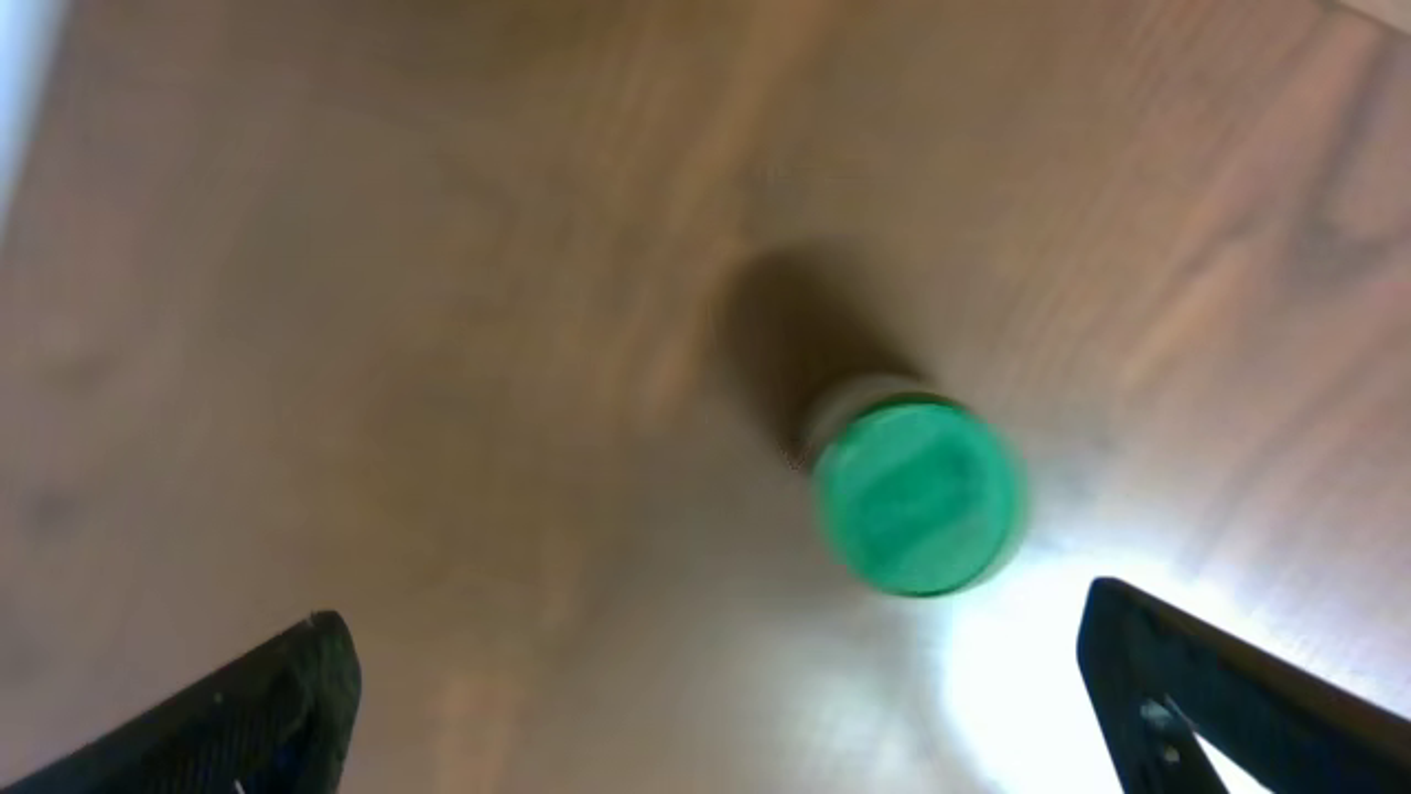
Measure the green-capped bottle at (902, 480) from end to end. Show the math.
Physical span ≈ 6.9 cm
Edge pixels: (847, 425), (995, 573)
Span in the image = √((995 - 847)² + (573 - 425)²) = 209 px
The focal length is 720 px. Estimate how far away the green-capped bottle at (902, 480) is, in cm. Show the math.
Depth = focal length × physical span / span in the image = 720 × 6.9 / 209 = 23.8 cm
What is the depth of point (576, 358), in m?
0.329
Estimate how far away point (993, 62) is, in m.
0.290
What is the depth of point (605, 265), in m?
0.322
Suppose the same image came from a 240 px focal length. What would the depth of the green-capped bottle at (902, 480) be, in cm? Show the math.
Depth = focal length × physical span / span in the image = 240 × 6.9 / 209 = 7.9 cm
